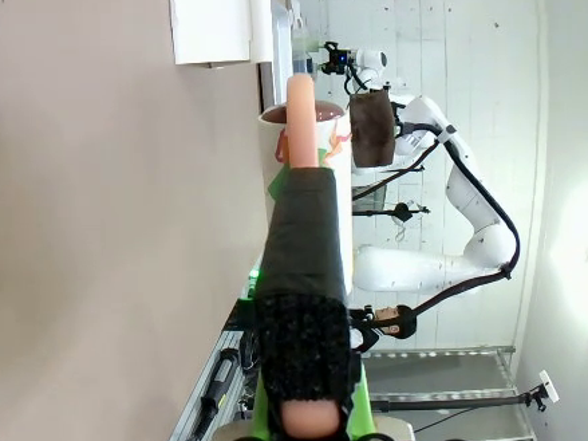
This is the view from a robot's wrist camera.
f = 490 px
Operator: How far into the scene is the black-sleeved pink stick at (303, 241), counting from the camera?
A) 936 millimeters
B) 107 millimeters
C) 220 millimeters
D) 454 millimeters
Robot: B
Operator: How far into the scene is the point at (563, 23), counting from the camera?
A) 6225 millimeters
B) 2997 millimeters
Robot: B
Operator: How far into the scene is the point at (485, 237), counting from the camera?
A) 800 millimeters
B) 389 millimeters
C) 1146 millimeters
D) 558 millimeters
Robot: C
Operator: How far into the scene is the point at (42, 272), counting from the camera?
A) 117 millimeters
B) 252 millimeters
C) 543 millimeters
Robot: B
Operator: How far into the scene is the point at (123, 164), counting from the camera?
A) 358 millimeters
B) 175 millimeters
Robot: A
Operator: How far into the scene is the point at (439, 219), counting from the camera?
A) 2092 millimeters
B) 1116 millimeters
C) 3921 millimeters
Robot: C
